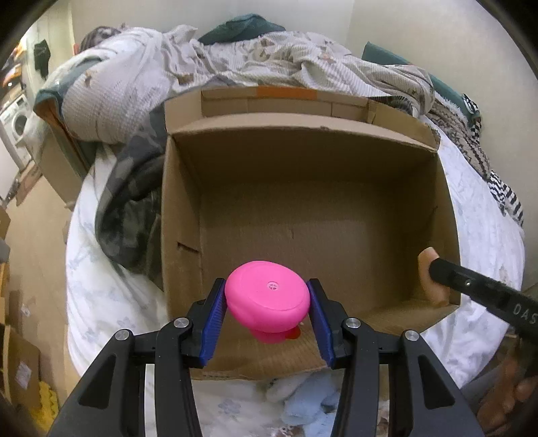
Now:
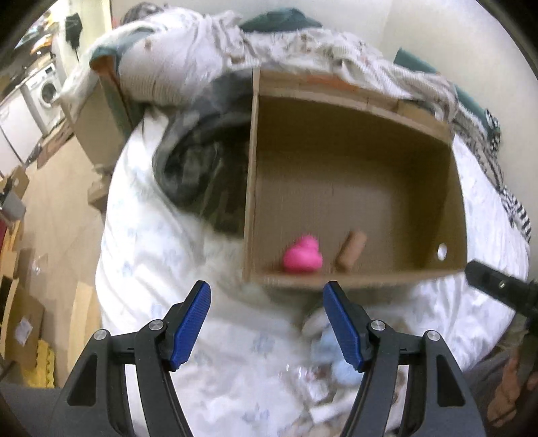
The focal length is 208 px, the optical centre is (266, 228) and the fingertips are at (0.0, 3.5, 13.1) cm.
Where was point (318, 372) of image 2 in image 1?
[291, 429]
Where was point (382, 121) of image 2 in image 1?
[345, 137]
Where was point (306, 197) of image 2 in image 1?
[260, 244]
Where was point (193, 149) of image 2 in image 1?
[130, 201]
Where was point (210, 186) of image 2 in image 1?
[150, 246]
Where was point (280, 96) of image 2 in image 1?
[200, 131]
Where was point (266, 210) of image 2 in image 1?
[215, 266]
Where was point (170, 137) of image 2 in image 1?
[106, 190]
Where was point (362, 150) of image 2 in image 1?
[328, 172]
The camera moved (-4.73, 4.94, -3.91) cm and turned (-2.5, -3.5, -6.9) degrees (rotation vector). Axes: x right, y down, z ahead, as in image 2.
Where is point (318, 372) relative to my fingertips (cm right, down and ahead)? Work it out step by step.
Match in image 1: (291, 429)
Lens distortion: too large to triangulate
Estimated depth ≈ 18.7 cm
Right of the camera ≈ 5.9 cm
Down from the camera ≈ 16.2 cm
From the fingertips = (right, down, depth) - fingertips = (5.9, 16.2, 18.7) - (0.0, 3.5, 13.1) = (5.9, 12.7, 5.6) cm
Is that point where the fingertips would close? no
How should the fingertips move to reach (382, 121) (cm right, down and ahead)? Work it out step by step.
Match in image 1: (345, 137)
Lens distortion: too large to triangulate
Estimated depth ≈ 19.6 cm
Right of the camera ≈ 13.9 cm
Down from the camera ≈ -12.8 cm
From the fingertips = (right, down, depth) - fingertips = (13.9, -12.8, 19.6) - (0.0, 3.5, 13.1) = (13.9, -16.3, 6.5) cm
Is that point where the fingertips would close? no
